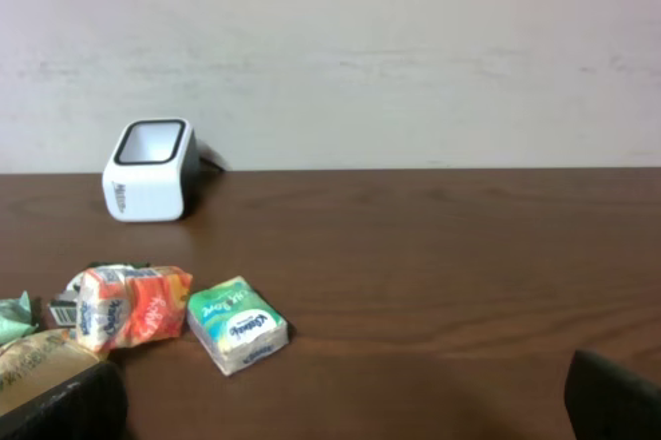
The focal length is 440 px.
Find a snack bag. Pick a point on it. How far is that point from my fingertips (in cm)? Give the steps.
Where the fingertips would meet: at (335, 398), depth: about 9.5 cm
Snack bag: at (133, 300), depth: about 30.8 cm
Ahead = object depth - fingertip depth = 30.8 - 9.5 = 21.3 cm
Right of the fingertips: about -14.4 cm
Down from the fingertips: about 0.9 cm
Total distance = sqrt(ahead^2 + right^2 + down^2) = sqrt(21.3^2 + (-14.4)^2 + 0.9^2) = 25.7 cm
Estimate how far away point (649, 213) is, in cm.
47.6
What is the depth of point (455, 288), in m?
0.382
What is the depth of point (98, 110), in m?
0.591
